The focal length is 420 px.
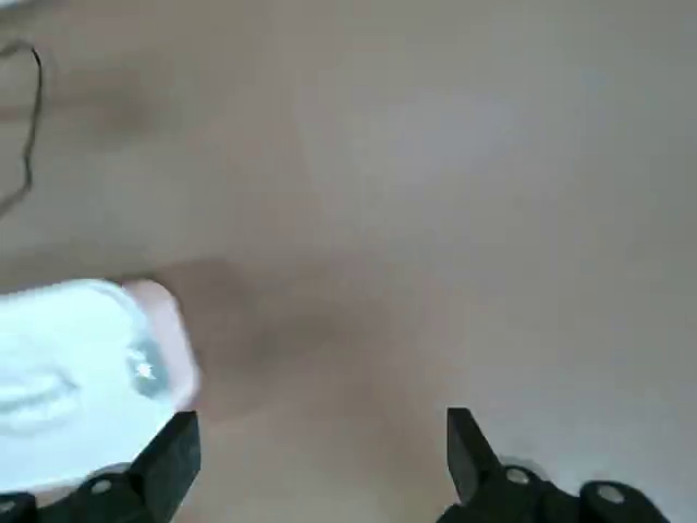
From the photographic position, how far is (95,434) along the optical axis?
50.7 centimetres

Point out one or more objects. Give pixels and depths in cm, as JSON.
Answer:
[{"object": "lid", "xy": [64, 372], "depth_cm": 49.4}]

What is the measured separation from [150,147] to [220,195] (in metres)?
0.121

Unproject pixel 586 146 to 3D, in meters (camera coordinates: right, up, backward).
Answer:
(0.307, 0.152, -0.544)

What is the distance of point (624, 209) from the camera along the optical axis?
0.552 metres

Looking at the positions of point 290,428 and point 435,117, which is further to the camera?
point 290,428

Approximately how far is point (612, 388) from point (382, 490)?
1.249ft

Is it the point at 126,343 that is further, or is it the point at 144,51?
the point at 144,51

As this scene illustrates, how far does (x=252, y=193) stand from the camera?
0.615 meters

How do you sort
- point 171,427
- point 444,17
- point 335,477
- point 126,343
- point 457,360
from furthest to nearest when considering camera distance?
point 335,477 → point 457,360 → point 444,17 → point 126,343 → point 171,427

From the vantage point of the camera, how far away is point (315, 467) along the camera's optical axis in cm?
68.6

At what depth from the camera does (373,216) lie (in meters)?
0.589

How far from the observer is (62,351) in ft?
1.604

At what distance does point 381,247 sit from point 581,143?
0.962 ft

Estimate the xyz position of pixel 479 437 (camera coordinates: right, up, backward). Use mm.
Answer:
(35, -47, -114)

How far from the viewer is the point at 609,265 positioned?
56.8cm

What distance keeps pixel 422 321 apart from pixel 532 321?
15.4 cm

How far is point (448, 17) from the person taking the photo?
1.781ft
